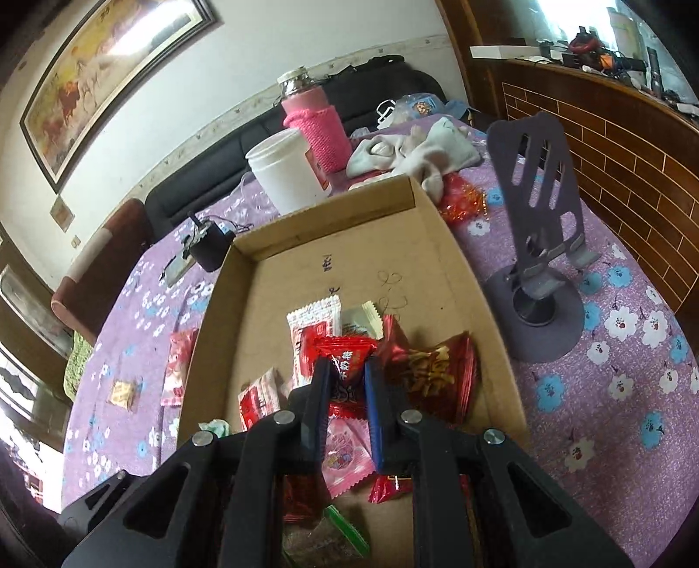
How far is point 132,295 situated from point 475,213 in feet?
2.194

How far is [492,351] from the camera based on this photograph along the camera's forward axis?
0.120 meters

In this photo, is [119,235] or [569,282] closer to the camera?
[569,282]

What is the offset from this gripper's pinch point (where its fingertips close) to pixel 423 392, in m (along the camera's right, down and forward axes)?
(0.039, 0.015, 0.000)

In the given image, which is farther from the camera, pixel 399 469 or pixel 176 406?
pixel 176 406

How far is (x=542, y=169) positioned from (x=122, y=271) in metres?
1.807

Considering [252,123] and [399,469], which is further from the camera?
[252,123]

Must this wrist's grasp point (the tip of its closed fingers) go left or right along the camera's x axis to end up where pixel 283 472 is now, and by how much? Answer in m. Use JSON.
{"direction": "left", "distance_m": 0.019}

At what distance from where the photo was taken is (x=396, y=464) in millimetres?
63

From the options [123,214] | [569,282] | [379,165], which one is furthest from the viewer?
[123,214]

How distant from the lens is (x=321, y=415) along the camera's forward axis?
81 millimetres

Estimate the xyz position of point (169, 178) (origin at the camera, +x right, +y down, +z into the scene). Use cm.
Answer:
(-110.5, -71.3, 128.5)

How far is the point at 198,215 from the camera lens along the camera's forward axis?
533 millimetres

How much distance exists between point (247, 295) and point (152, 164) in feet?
5.960

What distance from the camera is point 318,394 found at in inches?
3.54

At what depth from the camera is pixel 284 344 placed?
0.208m

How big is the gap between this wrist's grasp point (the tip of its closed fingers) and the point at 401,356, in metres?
0.027

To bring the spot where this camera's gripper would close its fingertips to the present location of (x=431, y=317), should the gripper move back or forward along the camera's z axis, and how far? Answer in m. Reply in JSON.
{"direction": "forward", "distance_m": 0.046}

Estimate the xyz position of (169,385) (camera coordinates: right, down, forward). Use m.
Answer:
(-0.180, 0.092, 0.217)

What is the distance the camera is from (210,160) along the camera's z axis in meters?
1.202

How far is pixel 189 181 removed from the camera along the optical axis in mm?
1244

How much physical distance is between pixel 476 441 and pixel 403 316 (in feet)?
0.393

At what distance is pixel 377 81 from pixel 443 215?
1264 millimetres

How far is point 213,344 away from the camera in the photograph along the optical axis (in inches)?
8.38

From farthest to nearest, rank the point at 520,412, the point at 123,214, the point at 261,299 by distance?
the point at 123,214, the point at 261,299, the point at 520,412

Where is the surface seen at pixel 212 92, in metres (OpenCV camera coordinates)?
(-0.783, -1.171, 1.088)

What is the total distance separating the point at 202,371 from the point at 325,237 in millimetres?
176
